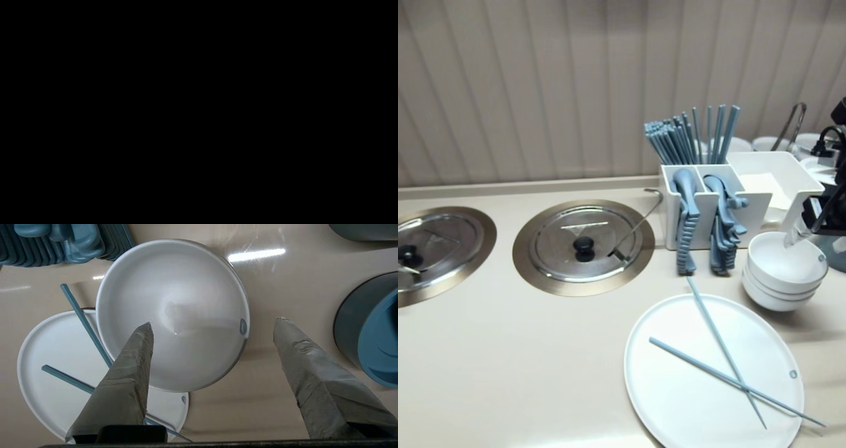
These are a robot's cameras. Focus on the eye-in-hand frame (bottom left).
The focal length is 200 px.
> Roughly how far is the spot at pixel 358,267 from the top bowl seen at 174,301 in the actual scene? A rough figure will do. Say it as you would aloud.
nine inches
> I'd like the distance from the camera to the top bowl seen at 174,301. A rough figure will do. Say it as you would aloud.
seven inches
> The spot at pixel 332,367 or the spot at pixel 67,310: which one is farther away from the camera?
the spot at pixel 67,310
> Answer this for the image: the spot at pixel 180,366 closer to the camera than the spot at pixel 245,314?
nope
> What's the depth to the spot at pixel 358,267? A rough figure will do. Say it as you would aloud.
nine inches
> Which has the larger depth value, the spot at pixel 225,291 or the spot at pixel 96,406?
the spot at pixel 225,291
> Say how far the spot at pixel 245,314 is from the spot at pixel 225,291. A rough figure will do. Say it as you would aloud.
one inch
